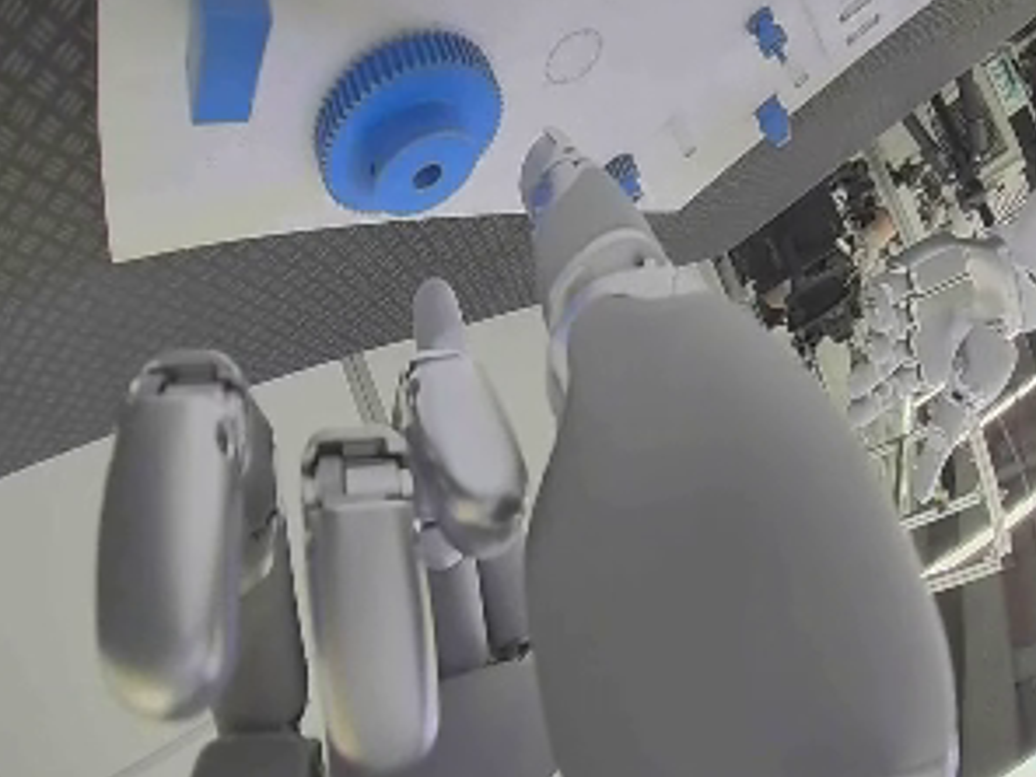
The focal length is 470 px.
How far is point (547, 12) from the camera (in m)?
0.134
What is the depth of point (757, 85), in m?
0.258
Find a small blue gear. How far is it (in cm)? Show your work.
Location: (411, 117)
Opposite edges: (409, 36), (409, 211)
Size in the image = 211 − 36 = 175 px
True size ≈ 4.7 cm
Depth = focal length × true size / size in the image = 470 × 4.7 / 175 = 12.6 cm
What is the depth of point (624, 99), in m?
0.205
